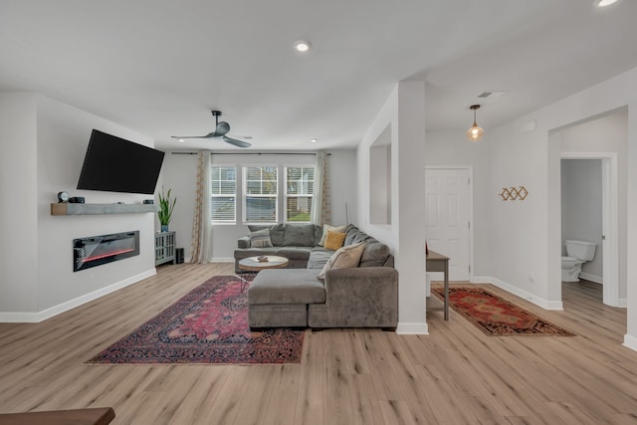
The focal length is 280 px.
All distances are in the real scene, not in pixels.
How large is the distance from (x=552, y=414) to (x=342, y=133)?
4.50 m

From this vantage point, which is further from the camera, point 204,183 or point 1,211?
point 204,183

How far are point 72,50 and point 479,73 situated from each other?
3.71 m

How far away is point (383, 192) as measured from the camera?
16.5ft

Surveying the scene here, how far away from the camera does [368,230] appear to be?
5066 mm

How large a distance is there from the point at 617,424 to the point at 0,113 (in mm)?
6248

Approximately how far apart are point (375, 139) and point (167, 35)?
3.03 metres

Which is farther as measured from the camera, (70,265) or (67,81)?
(70,265)

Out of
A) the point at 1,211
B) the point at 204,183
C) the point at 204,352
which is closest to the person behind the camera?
the point at 204,352

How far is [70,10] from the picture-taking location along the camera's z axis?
1.92m

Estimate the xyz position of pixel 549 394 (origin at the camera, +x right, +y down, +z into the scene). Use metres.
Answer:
(1.65, 1.30, 2.03)

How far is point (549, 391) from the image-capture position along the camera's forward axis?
2.06 m

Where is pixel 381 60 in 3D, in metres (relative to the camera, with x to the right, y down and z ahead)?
(0.57, -1.38, 2.58)

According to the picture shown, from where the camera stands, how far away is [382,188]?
501 cm

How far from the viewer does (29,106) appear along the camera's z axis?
3.33 meters

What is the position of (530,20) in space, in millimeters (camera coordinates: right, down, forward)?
(1502, -1364, 2021)

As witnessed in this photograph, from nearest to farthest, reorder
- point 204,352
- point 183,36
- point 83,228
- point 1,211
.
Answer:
1. point 183,36
2. point 204,352
3. point 1,211
4. point 83,228

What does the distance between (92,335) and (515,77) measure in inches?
202

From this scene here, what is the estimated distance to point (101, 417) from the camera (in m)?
0.74

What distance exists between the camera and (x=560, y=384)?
2143mm

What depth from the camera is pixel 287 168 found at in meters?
6.88

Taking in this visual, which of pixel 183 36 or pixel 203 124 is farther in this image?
pixel 203 124

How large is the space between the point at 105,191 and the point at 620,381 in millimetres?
6181
